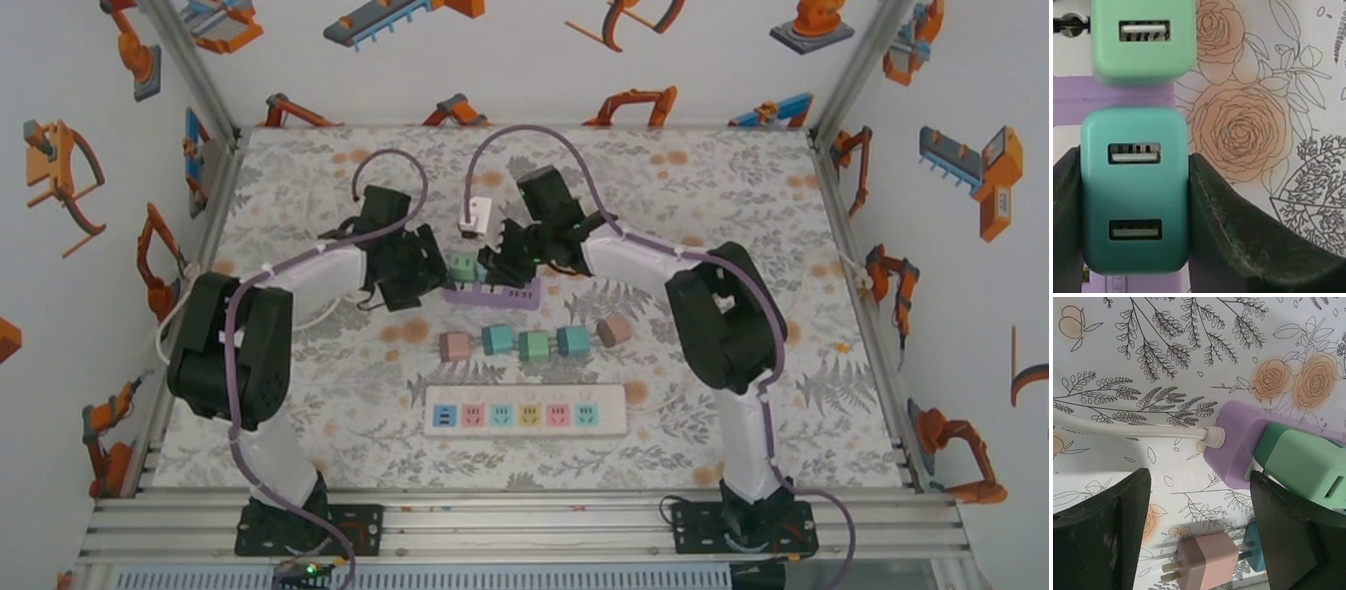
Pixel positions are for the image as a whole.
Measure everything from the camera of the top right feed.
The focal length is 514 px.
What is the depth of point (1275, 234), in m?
0.085
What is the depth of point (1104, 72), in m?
0.123
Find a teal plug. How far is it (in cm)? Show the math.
Position in the image: (1133, 190)
Edge pixels: (1135, 108), (1135, 274)
Size in the image = 274 − 108 = 166 px
True size ≈ 3.9 cm
Depth = focal length × true size / size in the image = 514 × 3.9 / 166 = 12.1 cm
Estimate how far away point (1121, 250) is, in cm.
11.9
